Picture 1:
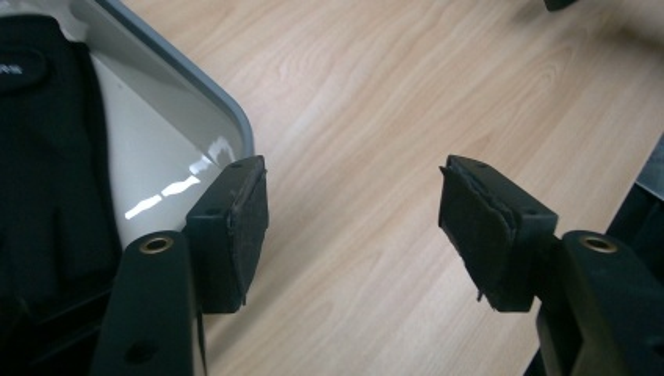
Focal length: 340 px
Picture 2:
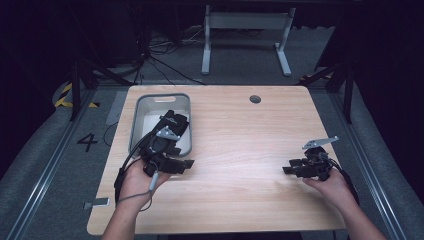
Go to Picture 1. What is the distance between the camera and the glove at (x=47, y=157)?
0.199m
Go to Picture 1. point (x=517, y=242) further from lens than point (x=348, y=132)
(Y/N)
N
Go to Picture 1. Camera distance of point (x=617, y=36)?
0.367m
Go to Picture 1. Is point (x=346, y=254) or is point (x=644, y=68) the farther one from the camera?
point (x=644, y=68)
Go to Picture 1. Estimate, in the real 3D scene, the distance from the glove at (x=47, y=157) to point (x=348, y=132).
0.195m
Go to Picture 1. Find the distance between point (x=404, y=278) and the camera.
0.235m
